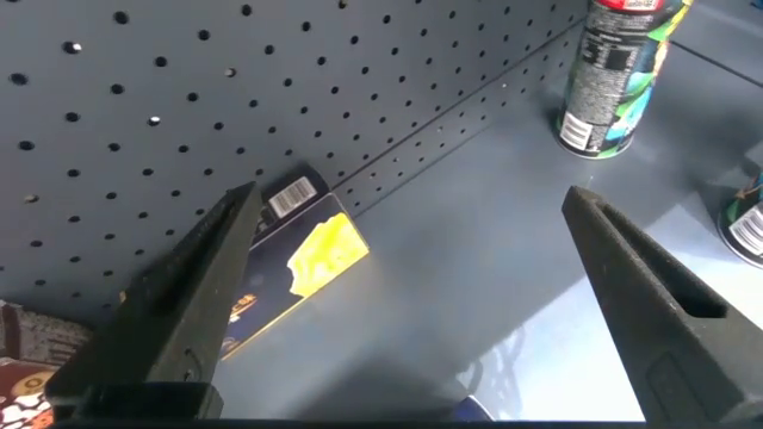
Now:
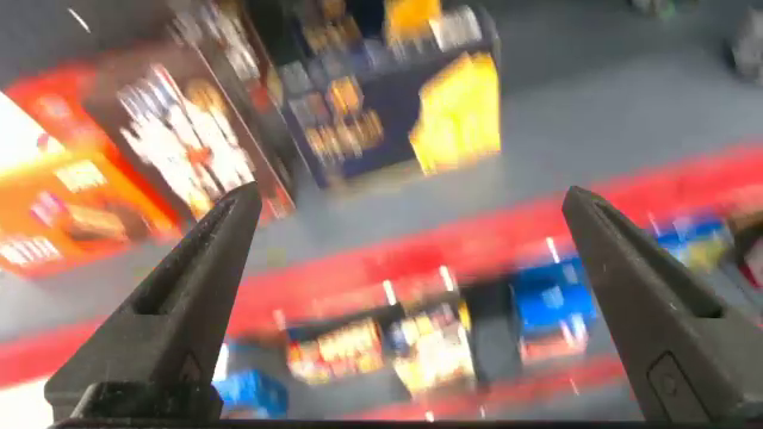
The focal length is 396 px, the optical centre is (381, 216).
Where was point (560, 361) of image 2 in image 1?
out of view
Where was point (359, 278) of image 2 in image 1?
out of view
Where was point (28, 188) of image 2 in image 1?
out of view
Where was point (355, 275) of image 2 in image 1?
out of view
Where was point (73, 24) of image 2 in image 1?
out of view
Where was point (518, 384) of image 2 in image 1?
out of view
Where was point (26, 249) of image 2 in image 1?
out of view
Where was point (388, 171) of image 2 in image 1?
out of view
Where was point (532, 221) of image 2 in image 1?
out of view
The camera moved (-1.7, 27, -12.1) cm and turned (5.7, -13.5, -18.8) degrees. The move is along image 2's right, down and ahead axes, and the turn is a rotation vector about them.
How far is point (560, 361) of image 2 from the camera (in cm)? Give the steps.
In image 1: out of view, so can't triangulate
Depth ≈ 59.3 cm
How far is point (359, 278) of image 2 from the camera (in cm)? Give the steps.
In image 1: out of view, so can't triangulate
Depth ≈ 30.9 cm
